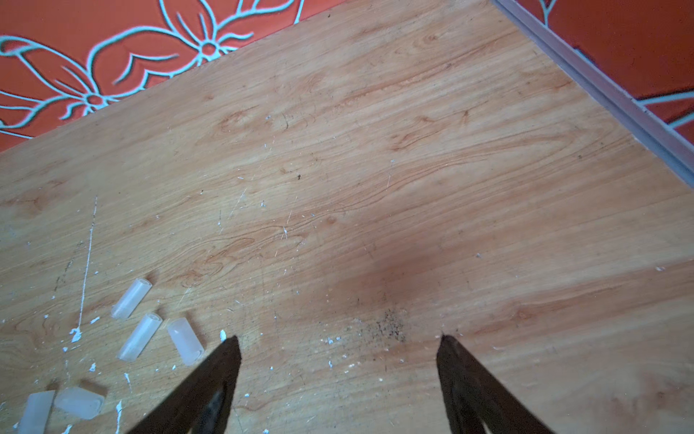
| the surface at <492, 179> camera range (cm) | 21.3 |
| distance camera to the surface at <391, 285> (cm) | 19.6 |
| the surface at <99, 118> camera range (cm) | 41.4 |
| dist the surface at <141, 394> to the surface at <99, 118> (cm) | 43.2 |
